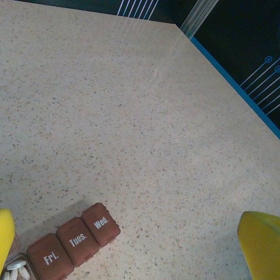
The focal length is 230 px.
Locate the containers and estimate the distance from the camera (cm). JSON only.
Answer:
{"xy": [75, 242], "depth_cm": 20.5}

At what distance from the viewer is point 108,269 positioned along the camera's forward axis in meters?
0.228

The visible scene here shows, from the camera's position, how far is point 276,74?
0.619 meters

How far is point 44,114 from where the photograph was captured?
0.298 metres

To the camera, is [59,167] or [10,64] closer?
[59,167]

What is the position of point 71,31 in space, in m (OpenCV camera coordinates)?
(-0.137, -0.217, 0.441)

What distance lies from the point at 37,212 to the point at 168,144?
22.7 centimetres

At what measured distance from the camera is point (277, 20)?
59.2cm

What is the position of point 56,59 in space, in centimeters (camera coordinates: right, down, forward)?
(-14.2, -13.6, 37.3)

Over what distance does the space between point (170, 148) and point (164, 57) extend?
282 mm

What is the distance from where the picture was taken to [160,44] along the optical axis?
0.591 m

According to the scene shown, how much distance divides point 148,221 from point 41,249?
132 millimetres

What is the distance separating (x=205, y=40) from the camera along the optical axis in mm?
743

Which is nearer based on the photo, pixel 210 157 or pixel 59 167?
pixel 59 167

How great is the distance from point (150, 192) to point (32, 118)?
18.5cm

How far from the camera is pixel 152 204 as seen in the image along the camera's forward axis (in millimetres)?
298

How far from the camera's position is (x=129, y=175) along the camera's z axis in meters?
0.307
